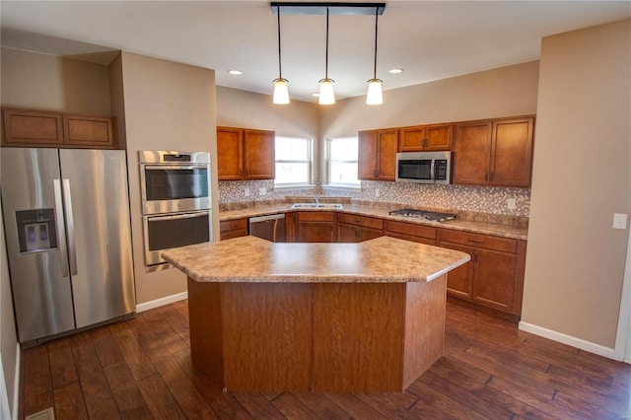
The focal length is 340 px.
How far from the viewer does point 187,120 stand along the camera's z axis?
12.0 feet

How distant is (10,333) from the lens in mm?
2445

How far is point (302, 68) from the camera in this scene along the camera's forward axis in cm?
371

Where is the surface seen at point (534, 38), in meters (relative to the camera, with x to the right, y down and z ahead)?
(1.86, -1.45, 2.86)

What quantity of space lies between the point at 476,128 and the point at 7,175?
4.34 m

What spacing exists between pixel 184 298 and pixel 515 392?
3255 mm

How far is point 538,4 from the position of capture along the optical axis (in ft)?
7.30

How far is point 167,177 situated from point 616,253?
406cm

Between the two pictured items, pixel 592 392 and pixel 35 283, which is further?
pixel 35 283

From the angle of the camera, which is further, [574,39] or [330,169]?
[330,169]

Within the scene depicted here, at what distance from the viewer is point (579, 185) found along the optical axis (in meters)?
2.75

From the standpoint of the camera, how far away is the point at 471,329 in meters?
3.16

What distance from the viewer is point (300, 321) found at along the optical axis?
2.20 meters

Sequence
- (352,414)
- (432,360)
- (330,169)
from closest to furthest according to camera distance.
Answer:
(352,414) < (432,360) < (330,169)

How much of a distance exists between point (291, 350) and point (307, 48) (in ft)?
8.42

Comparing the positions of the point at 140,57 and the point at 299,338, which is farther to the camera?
the point at 140,57

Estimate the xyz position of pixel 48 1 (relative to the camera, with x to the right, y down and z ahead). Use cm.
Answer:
(-173, -136, 219)

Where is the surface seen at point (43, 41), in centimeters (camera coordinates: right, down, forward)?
(-233, -144, 289)

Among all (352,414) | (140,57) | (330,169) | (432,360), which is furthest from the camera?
(330,169)

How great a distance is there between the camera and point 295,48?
3098 millimetres

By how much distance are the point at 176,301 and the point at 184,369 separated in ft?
4.55

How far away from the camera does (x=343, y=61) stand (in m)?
3.47

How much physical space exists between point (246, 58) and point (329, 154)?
2.68m
